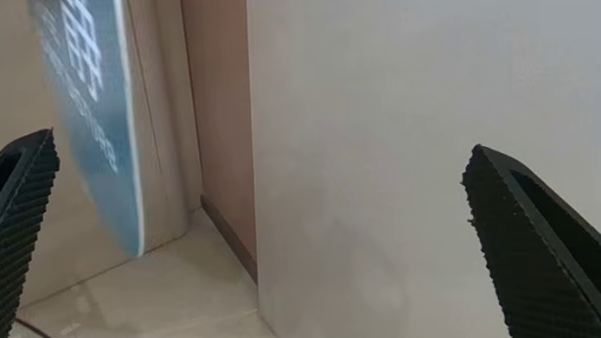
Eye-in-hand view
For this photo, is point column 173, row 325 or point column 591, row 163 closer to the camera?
point column 591, row 163
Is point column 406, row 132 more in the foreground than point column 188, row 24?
yes
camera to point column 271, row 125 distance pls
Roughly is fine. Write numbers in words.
sixty-eight centimetres
